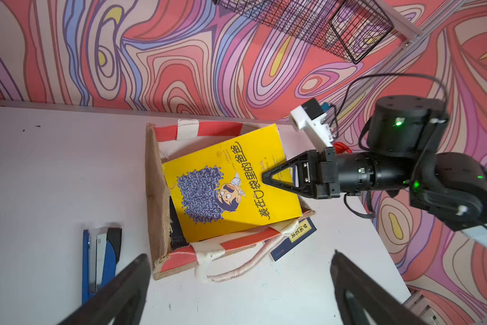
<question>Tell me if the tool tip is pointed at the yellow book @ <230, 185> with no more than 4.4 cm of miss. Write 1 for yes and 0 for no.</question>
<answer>0</answer>
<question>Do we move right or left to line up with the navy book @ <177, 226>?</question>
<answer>Left, no doubt.</answer>
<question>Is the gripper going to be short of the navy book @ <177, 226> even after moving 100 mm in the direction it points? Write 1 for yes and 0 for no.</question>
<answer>1</answer>
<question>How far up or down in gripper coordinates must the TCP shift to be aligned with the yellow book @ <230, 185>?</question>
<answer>Move 3.6 in down.</answer>
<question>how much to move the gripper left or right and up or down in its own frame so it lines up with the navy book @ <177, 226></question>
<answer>Move 4.5 in left and 6.7 in down.</answer>
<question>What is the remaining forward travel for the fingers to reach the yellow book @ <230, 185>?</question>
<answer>Looks like 8.1 in.</answer>
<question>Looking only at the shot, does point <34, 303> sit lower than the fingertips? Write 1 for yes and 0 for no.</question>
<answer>1.</answer>
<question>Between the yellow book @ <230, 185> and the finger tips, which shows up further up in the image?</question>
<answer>The yellow book @ <230, 185> is further up in the image.</answer>
